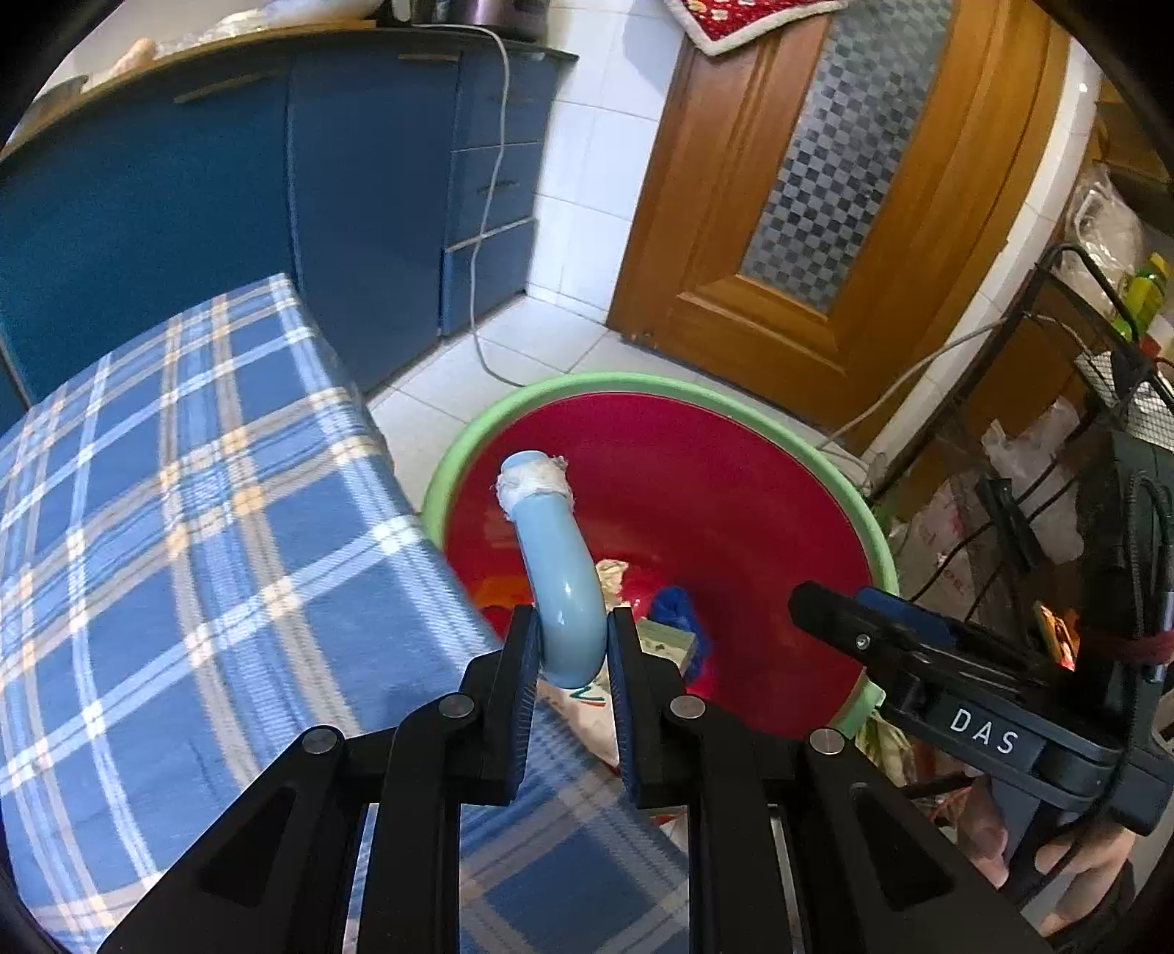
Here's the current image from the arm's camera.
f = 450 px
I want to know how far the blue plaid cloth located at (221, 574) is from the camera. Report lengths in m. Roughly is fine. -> That's 0.12 m.
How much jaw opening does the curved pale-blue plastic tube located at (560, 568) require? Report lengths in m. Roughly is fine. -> Somewhere near 0.02 m.
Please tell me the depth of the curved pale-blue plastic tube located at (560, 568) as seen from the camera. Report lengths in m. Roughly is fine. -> The depth is 0.12 m.
